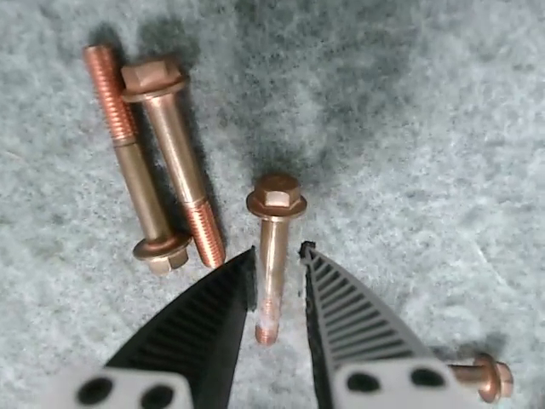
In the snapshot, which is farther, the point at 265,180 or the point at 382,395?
the point at 265,180

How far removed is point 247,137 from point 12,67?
0.245ft

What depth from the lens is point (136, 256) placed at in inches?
5.21

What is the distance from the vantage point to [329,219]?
0.143 metres

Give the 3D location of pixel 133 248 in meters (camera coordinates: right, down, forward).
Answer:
(-0.052, 0.017, 0.145)

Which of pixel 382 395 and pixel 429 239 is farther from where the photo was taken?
pixel 429 239

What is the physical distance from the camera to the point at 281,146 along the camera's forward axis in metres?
0.131

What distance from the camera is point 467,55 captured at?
0.401 feet

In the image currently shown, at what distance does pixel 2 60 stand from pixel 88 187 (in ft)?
0.149

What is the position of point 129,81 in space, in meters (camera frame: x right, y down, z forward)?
(-0.040, -0.034, 0.108)

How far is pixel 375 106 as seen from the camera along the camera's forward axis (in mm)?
127

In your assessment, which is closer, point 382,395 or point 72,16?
point 382,395

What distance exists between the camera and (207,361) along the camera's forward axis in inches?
3.40

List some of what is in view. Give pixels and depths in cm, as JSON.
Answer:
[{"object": "copper bolt", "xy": [274, 255], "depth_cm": 13.5}]

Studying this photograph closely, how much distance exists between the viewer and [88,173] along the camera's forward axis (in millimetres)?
132

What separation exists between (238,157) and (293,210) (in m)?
0.027

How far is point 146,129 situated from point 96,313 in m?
0.080

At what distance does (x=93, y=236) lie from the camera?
0.142 meters
